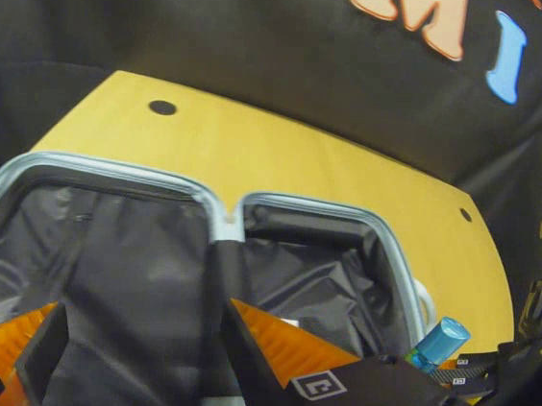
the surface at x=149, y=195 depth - 11.5 in
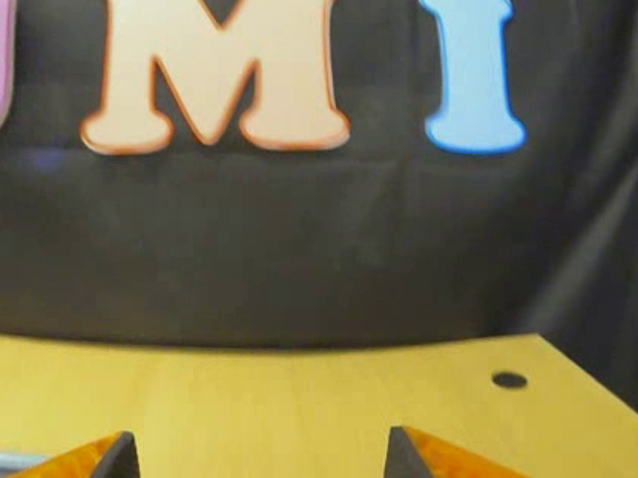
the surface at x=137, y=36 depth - 22.2 in
